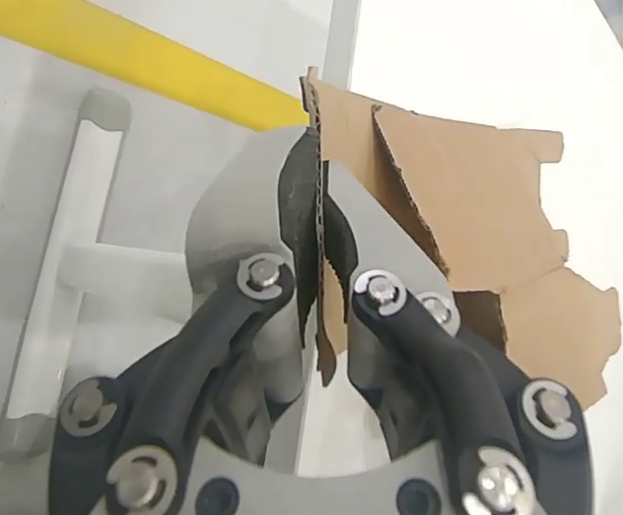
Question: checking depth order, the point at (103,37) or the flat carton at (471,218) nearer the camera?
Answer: the flat carton at (471,218)

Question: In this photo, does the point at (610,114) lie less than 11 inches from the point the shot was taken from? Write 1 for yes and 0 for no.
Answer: 0

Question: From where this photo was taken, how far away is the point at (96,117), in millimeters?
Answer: 676 millimeters

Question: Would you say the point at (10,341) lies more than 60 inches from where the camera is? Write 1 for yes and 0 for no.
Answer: 0

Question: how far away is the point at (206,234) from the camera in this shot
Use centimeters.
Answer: 10.3 centimeters

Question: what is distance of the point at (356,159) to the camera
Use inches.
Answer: 6.2 inches

